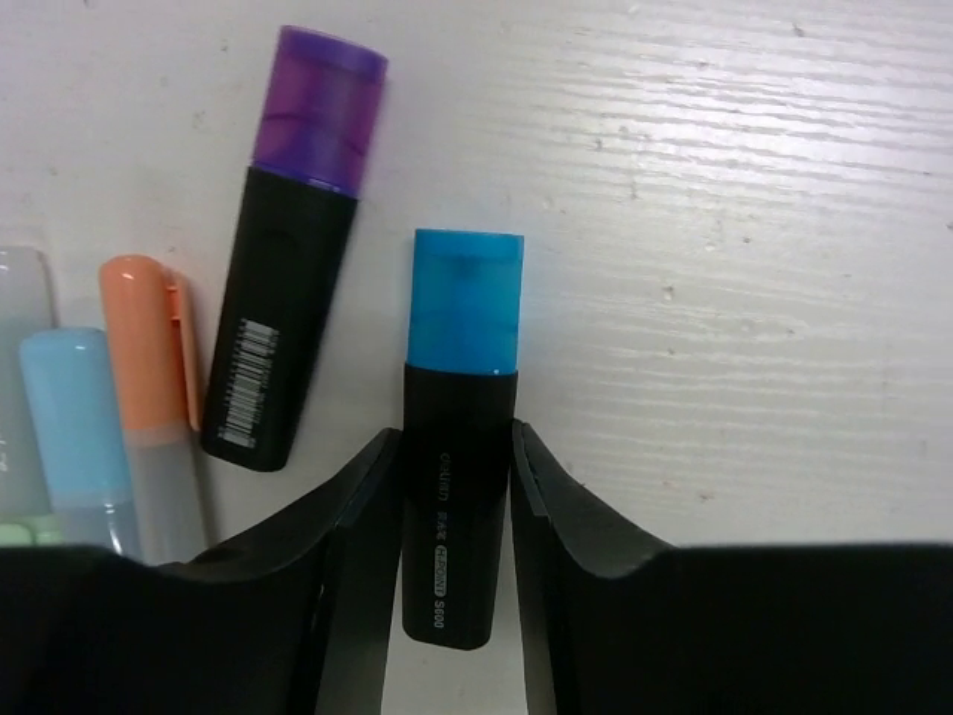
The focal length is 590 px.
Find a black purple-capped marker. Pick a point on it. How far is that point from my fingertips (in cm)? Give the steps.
Where the fingertips would meet: at (458, 438), depth ≈ 14.9 cm
Black purple-capped marker: at (294, 253), depth ≈ 13.4 cm
Ahead = object depth − fingertip depth = 13.4 − 14.9 = -1.5 cm
Right of the fingertips ≈ -3.7 cm
Down from the fingertips ≈ -4.4 cm
Straight-line distance = √(ahead² + right² + down²) = √((-1.5)² + (-3.7)² + (-4.4)²) = 5.9 cm
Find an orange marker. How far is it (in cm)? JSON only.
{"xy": [151, 388], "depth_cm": 14.1}
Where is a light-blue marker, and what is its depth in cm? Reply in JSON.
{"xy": [82, 432], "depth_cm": 14.6}
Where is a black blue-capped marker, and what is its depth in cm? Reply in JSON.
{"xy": [459, 432], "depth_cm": 13.4}
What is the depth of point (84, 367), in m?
0.143
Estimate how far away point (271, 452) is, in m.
0.147
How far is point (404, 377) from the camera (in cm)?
14.1
